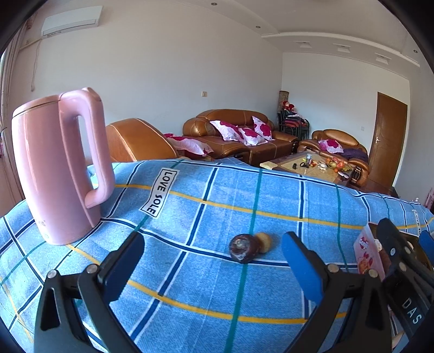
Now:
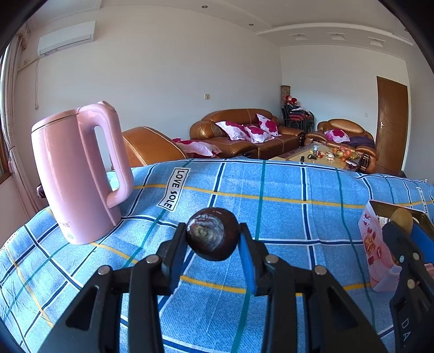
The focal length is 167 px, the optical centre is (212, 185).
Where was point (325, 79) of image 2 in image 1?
[325, 90]
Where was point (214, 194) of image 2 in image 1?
[203, 203]
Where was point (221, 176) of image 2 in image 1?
[212, 182]
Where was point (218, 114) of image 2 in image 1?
[213, 113]
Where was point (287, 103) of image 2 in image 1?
[284, 109]
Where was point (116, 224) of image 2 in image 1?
[94, 226]
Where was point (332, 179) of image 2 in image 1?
[331, 196]
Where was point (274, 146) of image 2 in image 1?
[266, 150]
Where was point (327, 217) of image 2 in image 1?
[322, 238]
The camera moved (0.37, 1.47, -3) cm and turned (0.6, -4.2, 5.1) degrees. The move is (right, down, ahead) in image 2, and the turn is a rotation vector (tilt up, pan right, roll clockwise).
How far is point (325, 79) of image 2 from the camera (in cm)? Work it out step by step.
In image 1: (325, 90)
Lens distortion: too large to triangulate
Depth by eye ≈ 264.3 cm
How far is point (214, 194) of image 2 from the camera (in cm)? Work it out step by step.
In image 1: (203, 203)
Lens distortion: small
Without the rotation = (203, 203) rotated by (-0.6, 4.2, -5.1) degrees = (217, 205)
Shift in y = 205 - 194 = 11 px
Pixels from centre = 205 - 185 = 20 px
Depth = (focal length · move down - pixels from centre · move ahead) / shift = (167 · 1.47 - 20 · (-3)) / 11 = (245.49 - (-60)) / 11 = 305.49 / 11 = 27.8 cm
